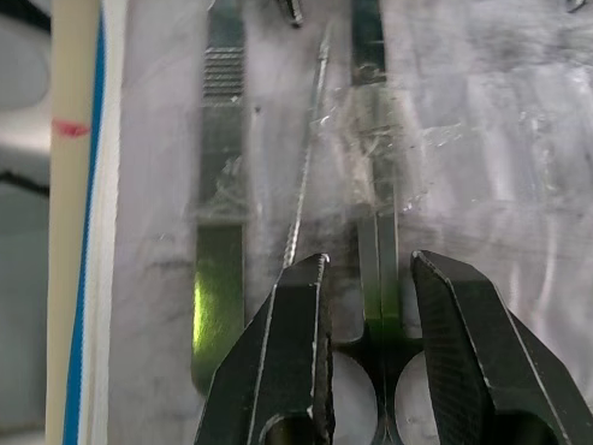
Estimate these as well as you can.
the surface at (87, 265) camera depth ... 10.7 cm
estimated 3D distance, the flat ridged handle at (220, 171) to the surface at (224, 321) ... 3.6 cm
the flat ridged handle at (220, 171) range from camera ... 11.5 cm
